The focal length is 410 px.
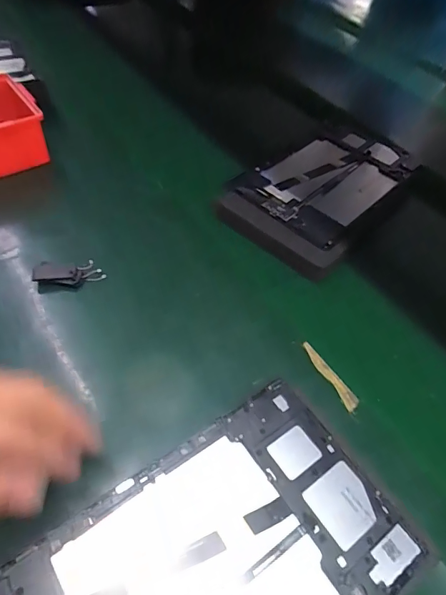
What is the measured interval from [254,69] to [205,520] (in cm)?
117.6

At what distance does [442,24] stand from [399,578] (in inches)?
52.15

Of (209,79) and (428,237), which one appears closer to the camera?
(428,237)

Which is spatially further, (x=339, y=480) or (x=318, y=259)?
(x=318, y=259)

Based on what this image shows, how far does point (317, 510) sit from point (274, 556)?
41 millimetres

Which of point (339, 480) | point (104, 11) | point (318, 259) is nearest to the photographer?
point (339, 480)

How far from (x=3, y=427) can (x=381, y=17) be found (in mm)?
1326

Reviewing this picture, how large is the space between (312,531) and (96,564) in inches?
5.41

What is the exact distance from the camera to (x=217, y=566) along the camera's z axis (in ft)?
0.834

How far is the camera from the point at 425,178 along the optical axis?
525 millimetres

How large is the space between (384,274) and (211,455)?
351 mm

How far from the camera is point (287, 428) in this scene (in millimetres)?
305

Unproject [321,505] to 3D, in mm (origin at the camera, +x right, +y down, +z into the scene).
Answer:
(67, 141, 276)

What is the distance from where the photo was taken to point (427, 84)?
119.7 centimetres

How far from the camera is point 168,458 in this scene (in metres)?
0.286

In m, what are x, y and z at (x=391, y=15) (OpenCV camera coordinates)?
(0.453, -0.759, 1.093)

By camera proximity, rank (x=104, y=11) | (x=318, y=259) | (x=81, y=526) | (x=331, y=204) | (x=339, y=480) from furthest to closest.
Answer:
(x=104, y=11) > (x=331, y=204) > (x=318, y=259) > (x=339, y=480) > (x=81, y=526)

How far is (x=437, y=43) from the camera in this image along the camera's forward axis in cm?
112.3

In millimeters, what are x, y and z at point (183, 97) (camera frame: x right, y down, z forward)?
(-116, -585, 1189)

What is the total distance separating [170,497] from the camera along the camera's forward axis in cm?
28.4

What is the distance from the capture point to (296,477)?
0.285 metres

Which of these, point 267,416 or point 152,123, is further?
point 152,123

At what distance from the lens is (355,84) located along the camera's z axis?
1.229m
